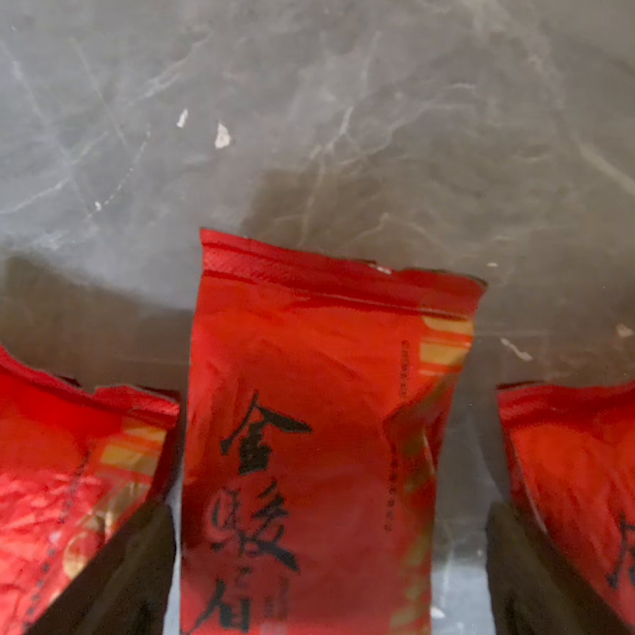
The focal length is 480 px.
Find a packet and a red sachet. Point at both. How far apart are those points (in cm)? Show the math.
Packet: at (11, 467), depth ≈ 9.3 cm
Red sachet: at (332, 346), depth ≈ 9.4 cm
Offset in the image plane ≈ 6.7 cm
Depth offset = 9.4 - 9.3 = 0.1 cm
Distance = √(offset in the image plane² + depth offset²) = √(6.7² + 0.1²) = 6.7 cm
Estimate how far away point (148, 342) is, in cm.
11.6
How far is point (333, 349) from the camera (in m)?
0.094
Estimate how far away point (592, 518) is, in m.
0.092
